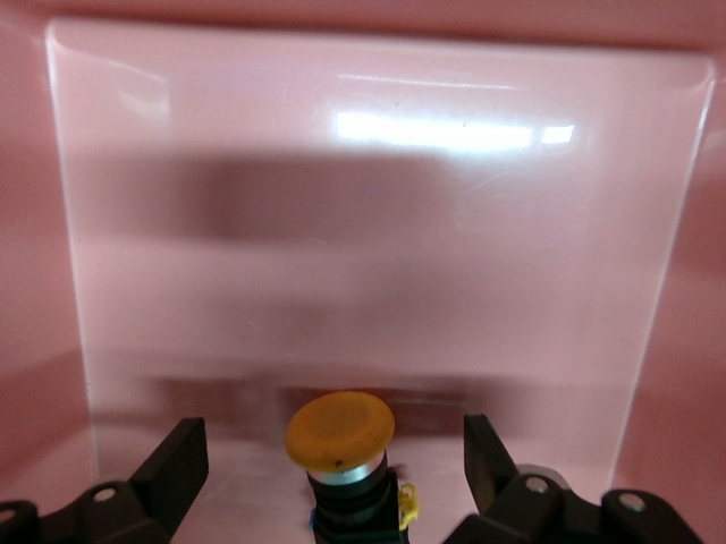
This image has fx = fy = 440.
**Question:** how much distance between gripper fingers and the button at (342, 428)
(Unit: inches)
**Answer:** Estimated at 0.2 in.

